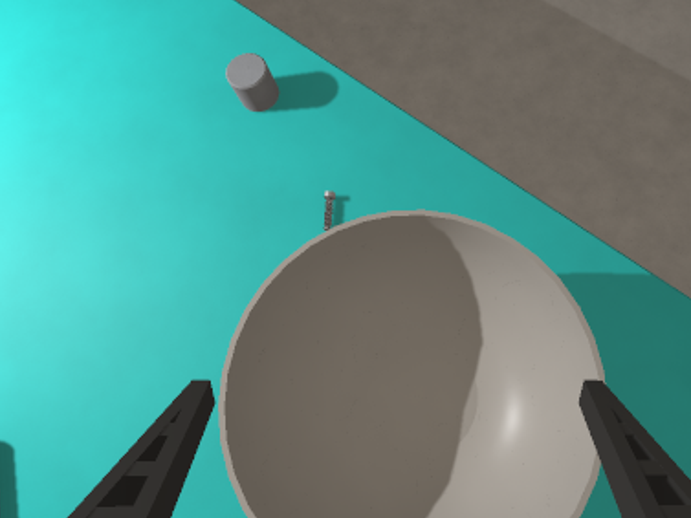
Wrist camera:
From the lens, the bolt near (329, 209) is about 0.350 metres away.
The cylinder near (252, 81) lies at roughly 0.361 metres from the camera.
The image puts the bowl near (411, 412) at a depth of 0.304 metres.
